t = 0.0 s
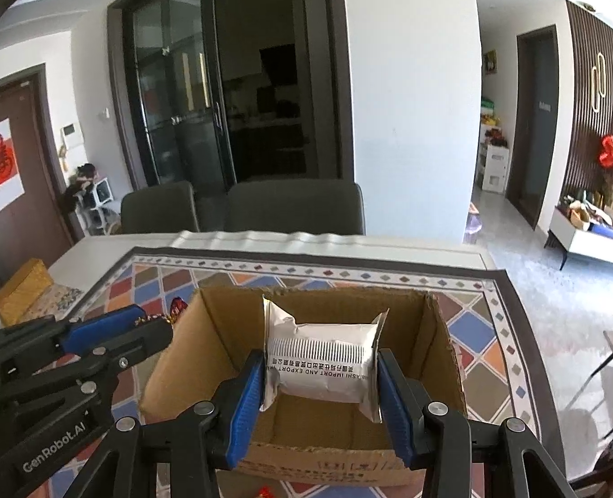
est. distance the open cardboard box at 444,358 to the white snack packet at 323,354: 14.0 cm
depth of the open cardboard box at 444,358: 18.3 cm
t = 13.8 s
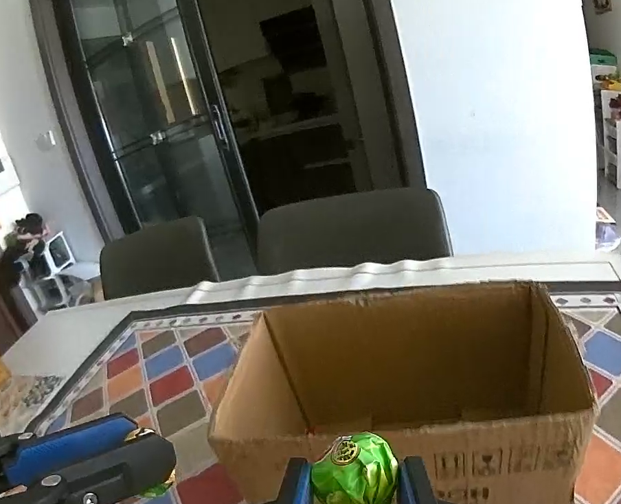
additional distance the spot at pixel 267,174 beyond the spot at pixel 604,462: 339.9 cm
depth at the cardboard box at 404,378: 35.7 cm
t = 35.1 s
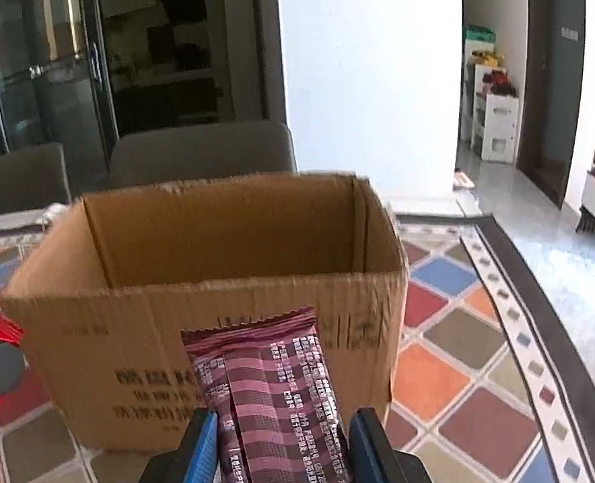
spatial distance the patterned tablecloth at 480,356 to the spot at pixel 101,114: 166.0 cm
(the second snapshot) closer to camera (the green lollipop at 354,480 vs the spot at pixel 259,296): The green lollipop at 354,480
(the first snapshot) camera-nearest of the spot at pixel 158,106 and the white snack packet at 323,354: The white snack packet at 323,354
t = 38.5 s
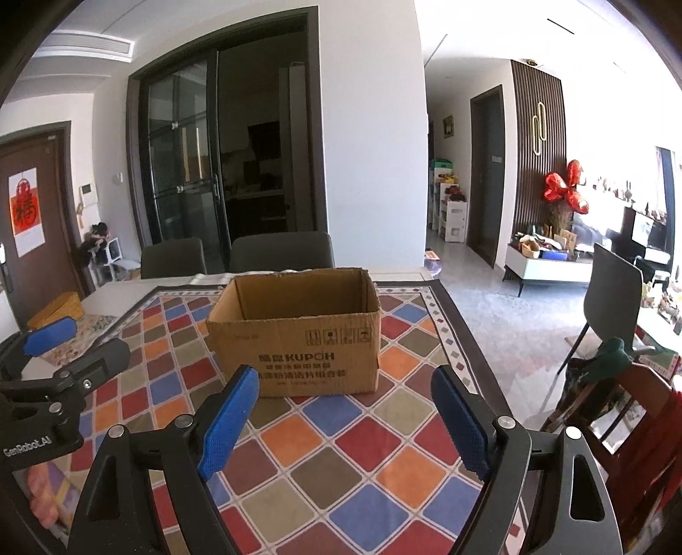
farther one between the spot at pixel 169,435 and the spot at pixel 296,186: The spot at pixel 296,186
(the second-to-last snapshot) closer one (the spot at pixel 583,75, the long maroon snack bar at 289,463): The long maroon snack bar at 289,463
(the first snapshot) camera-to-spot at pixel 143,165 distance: 169.9 cm
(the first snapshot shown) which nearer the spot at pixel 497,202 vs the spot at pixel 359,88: The spot at pixel 359,88
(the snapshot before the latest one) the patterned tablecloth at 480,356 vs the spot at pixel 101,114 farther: The spot at pixel 101,114
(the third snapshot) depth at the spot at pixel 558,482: 21.8 cm
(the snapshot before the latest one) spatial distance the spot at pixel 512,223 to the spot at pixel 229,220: 234.8 cm
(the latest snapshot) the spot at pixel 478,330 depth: 167.9 cm
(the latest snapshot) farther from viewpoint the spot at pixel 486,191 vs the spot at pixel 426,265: The spot at pixel 486,191
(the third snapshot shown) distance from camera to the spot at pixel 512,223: 225.6 cm
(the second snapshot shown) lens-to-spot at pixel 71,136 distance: 178.3 cm
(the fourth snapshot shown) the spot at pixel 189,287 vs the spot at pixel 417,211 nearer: The spot at pixel 189,287
